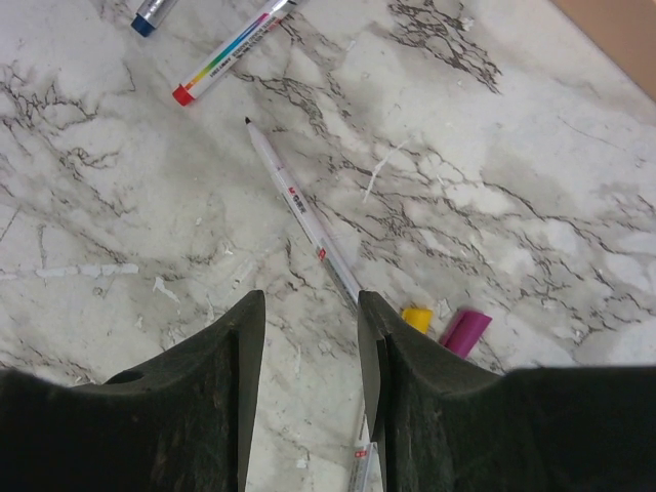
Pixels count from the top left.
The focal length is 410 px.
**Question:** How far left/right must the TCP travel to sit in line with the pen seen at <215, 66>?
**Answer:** Relative to the jaws, the side-to-side position of the pen seen at <215, 66> is 4.9 cm to the left.

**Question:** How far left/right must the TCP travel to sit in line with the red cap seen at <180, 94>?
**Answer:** Relative to the jaws, the side-to-side position of the red cap seen at <180, 94> is 6.8 cm to the left.

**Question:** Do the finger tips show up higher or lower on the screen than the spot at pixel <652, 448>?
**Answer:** In the shot, the finger tips appear higher than the spot at pixel <652, 448>.

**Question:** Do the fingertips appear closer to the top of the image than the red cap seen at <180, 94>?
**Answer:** No.

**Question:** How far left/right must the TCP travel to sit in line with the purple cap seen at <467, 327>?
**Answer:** Relative to the jaws, the side-to-side position of the purple cap seen at <467, 327> is 7.9 cm to the right.

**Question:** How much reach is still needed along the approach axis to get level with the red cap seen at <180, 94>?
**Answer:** Ignoring sideways offset, the red cap seen at <180, 94> is ahead of the fingertips along the gripper's pointing direction by 11.3 cm.

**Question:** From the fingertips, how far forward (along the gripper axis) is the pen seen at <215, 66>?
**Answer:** In the pointing direction, the distance still to close between the jaws and the pen seen at <215, 66> is 12.1 cm.

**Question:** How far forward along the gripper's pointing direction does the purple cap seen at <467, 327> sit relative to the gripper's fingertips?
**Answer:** The fingertips would come level with the purple cap seen at <467, 327> after a forward move of 1.9 cm.

